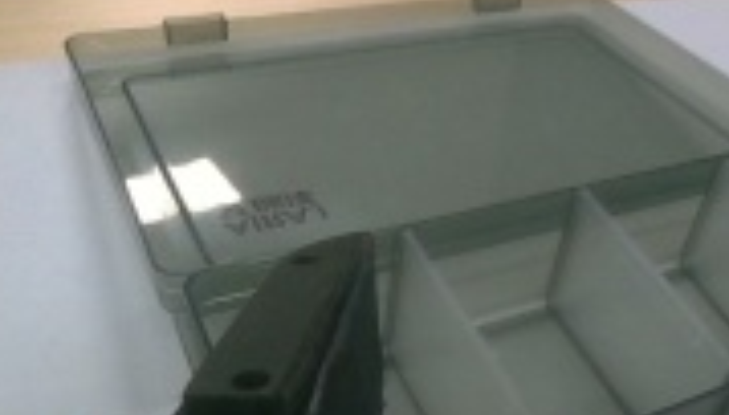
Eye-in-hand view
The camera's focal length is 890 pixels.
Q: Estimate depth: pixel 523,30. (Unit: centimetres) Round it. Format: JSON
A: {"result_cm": 35}
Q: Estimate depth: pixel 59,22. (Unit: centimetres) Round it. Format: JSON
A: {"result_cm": 37}
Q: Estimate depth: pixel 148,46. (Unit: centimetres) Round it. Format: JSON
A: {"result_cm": 32}
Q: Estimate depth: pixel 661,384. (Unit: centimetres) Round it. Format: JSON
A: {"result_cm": 20}
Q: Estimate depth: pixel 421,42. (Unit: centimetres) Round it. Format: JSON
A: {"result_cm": 34}
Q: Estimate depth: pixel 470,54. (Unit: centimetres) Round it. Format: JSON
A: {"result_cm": 34}
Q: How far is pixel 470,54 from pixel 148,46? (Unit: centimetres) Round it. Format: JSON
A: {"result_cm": 11}
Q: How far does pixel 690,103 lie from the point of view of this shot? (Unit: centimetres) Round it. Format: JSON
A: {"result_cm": 33}
